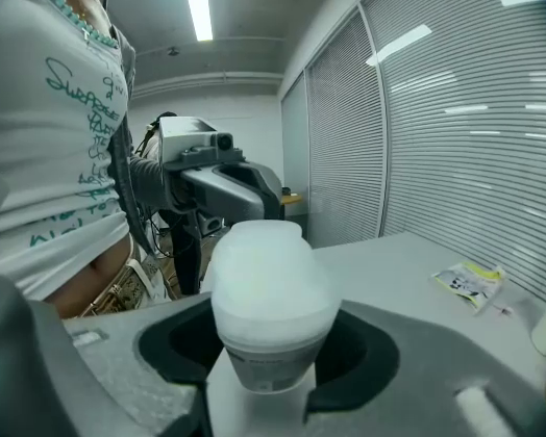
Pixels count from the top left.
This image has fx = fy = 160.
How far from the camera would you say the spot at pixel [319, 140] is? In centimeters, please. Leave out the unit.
162.4
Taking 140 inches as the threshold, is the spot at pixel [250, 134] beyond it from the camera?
No
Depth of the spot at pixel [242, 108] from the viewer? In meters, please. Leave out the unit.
2.698
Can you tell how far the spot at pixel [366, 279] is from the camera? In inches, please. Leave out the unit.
17.0
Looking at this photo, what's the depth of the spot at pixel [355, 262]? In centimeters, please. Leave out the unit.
52.8
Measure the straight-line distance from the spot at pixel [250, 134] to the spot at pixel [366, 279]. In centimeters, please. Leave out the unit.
310.7
